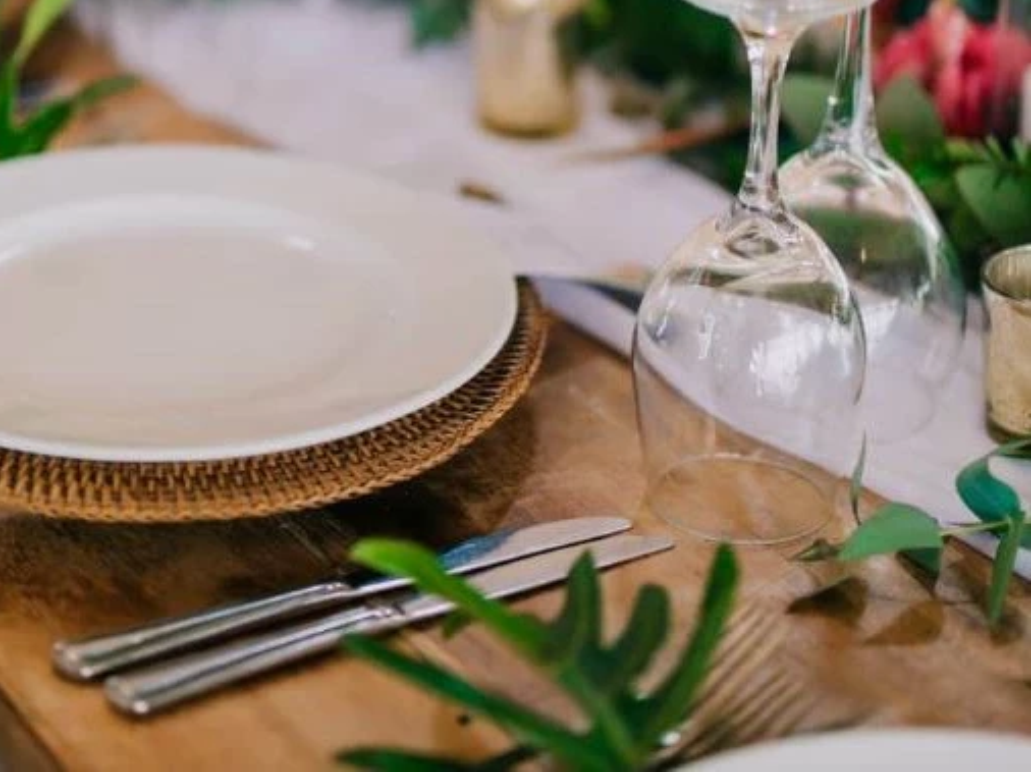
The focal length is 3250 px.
Prompt: What's the depth to the silver knife at (345, 624)?
A. 60.9 cm
B. 210.0 cm
C. 113.0 cm
D. 390.1 cm
Response: C

Prompt: Give the depth of the white dinner plate at (159, 304) relative to the camera.
A. 131.1 cm
B. 189.0 cm
Response: A

Prompt: What distance separates the stemmed glass at (752, 296) from the camera?
A. 115.9 cm
B. 192.3 cm
Response: A

Prompt: Is it the point at (471, 166) or the point at (797, 557) that's farther from the camera?
A. the point at (797, 557)
B. the point at (471, 166)
Response: B

Prompt: Am I right that the woven placemat at (115, 483) is closer to the camera than the point at (595, 214), or not?
A. Yes
B. No
Response: A

Prompt: Quick check: how far is the stemmed glass at (752, 296) from the white dinner plate at (159, 304)?
A. 66.1 cm
B. 42.0 cm
C. 26.7 cm
D. 16.9 cm
Response: C

Prompt: What's the range from the camera to the point at (439, 510)?
A. 121.0 cm
B. 76.4 cm
Response: A

Prompt: How far is it from the point at (439, 510) over to the silver knife at (345, 624)?
A. 6.4 cm
B. 9.2 cm
C. 13.2 cm
Response: B

